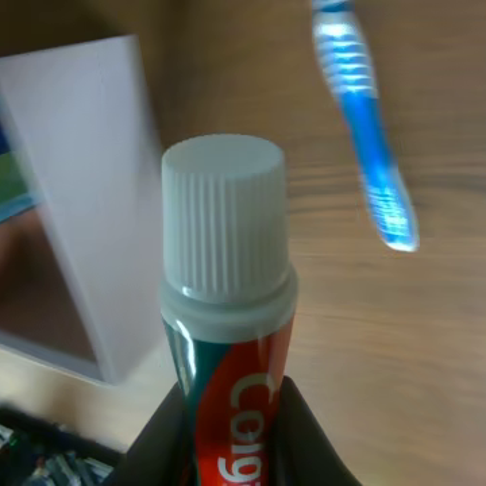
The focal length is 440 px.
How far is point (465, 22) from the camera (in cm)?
17.0
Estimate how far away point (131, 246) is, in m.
0.268
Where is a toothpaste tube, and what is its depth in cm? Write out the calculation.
Location: (230, 278)
Edges: (162, 310), (293, 310)
Apparent span = 293 - 162 = 131 px
Physical span ≈ 1.8 cm
Distance from the camera = focal length * physical span / apparent span = 440 * 1.8 / 131 = 6.0 cm
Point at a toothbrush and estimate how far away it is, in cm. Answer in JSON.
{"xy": [338, 38], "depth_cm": 18.4}
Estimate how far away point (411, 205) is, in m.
0.215
